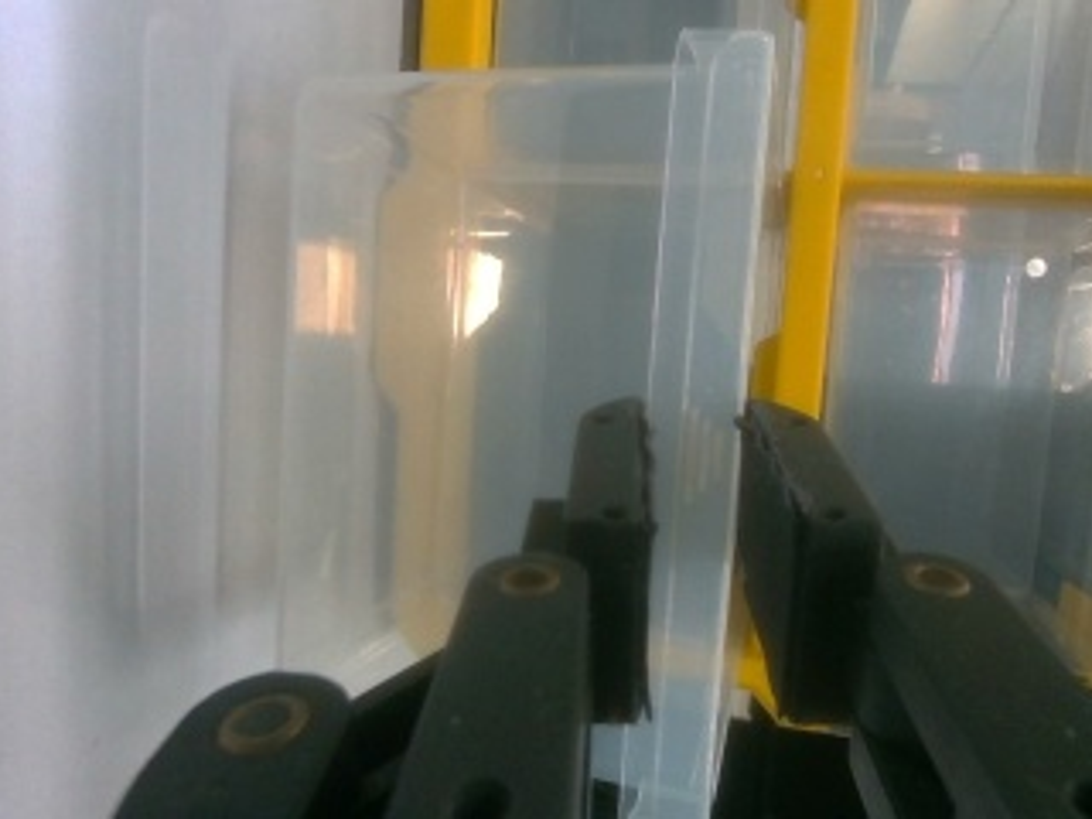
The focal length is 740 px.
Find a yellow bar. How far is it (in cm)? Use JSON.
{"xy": [455, 46], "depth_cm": 19.2}
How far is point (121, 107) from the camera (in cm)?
12.1
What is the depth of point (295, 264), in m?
0.165
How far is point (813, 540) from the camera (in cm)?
7.0
